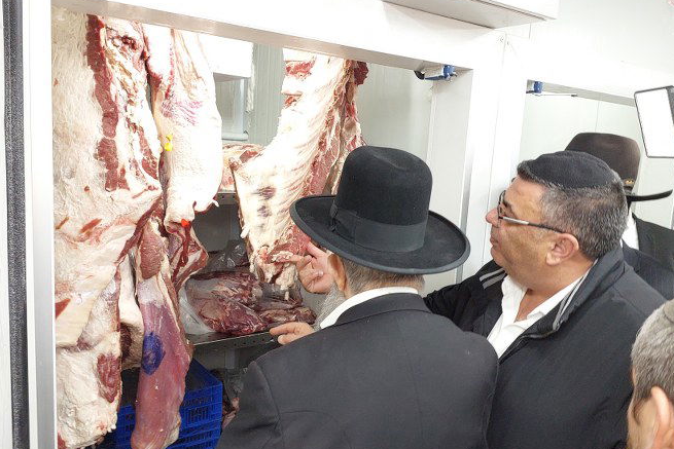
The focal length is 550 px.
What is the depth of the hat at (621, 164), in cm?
142.0
